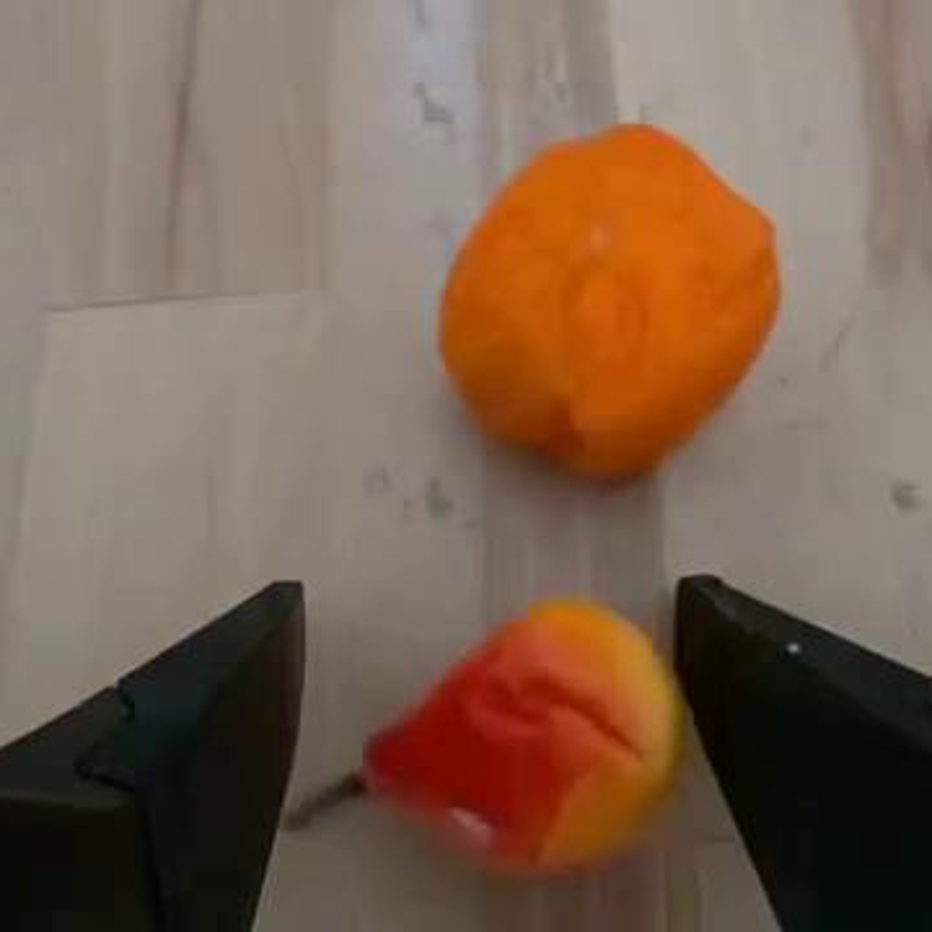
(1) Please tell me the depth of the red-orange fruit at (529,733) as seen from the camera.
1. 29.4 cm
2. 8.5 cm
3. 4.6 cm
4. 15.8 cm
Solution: 2.
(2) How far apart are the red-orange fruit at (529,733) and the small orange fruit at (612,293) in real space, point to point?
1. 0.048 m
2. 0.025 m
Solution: 1.
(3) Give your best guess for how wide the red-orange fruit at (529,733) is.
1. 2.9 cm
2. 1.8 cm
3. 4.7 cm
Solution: 1.
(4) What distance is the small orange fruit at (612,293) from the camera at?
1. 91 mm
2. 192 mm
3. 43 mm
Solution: 1.
